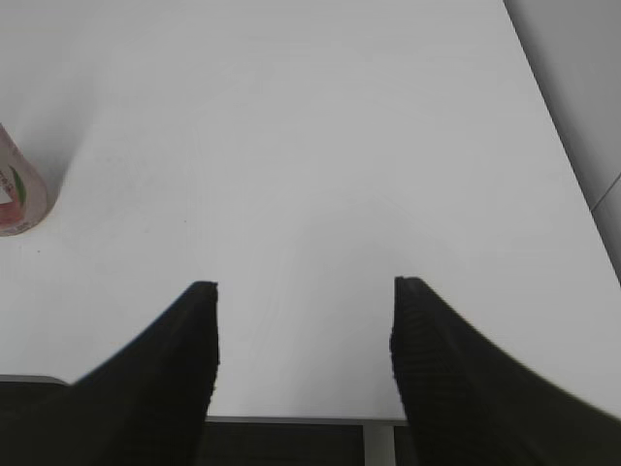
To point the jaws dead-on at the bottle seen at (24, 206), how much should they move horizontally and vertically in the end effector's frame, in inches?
The sideways and vertical offset from the gripper's axis to the bottle seen at (24, 206) is 9.0 in left and 3.3 in down.
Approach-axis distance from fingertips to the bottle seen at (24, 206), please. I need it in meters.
The bottle seen at (24, 206) lies ahead of the gripper tips, along the gripper axis, by 0.268 m.
